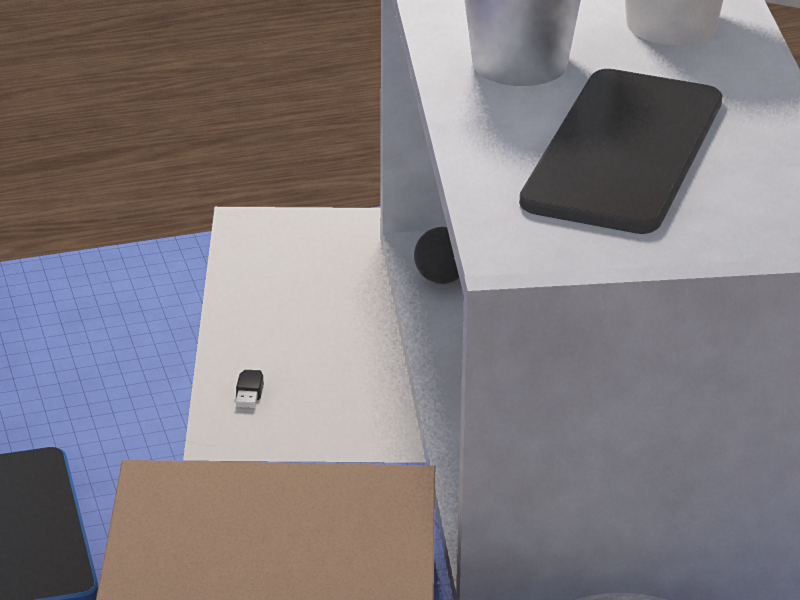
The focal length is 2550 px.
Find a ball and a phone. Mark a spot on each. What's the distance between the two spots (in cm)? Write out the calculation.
Ball: at (436, 256), depth ≈ 165.1 cm
Phone: at (622, 151), depth ≈ 138.5 cm
Difference in the image plane ≈ 11.1 cm
Depth difference = 165.1 − 138.5 = 26.6 cm
Straight-line distance = √(difference in the image plane² + depth difference²) = √(11.1² + 26.6²) = 28.8 cm
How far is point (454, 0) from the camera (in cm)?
155.3
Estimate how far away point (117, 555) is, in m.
1.36
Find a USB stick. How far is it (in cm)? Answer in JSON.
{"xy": [249, 388], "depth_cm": 158.3}
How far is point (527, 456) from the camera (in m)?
1.34
